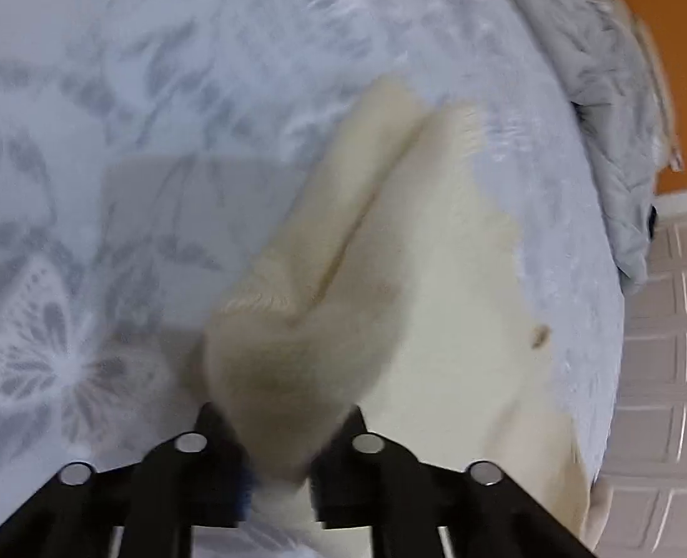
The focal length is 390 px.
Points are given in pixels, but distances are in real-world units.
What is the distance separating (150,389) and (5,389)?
6.0cm

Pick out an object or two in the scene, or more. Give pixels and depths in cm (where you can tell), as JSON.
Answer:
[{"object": "pale blue bedspread", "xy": [32, 114], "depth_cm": 10.5}, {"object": "orange wall", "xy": [681, 70]}, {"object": "cream knitted garment", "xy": [438, 264], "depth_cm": 25.6}, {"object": "grey crumpled blanket", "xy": [612, 70]}]

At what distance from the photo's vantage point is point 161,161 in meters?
0.145

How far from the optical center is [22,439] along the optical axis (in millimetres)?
98

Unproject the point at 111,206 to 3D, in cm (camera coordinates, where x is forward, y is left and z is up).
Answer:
(13.0, 9.0, 2.9)

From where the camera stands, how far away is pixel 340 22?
231 mm

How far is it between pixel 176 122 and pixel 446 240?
0.630 ft

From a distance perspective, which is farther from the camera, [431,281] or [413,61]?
[413,61]

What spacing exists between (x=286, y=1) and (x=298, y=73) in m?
0.060

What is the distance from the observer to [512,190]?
0.404m

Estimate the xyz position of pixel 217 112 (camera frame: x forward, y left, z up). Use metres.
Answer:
(0.164, 0.058, 0.080)

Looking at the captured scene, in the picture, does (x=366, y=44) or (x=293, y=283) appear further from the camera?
(x=366, y=44)

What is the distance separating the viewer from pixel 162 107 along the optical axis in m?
0.145

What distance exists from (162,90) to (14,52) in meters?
0.075

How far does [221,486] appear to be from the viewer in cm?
6.9

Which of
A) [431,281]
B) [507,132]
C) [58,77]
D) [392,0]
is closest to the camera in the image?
[58,77]

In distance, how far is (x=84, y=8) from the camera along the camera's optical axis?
11.5 centimetres

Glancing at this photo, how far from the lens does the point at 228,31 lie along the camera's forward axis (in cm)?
16.9
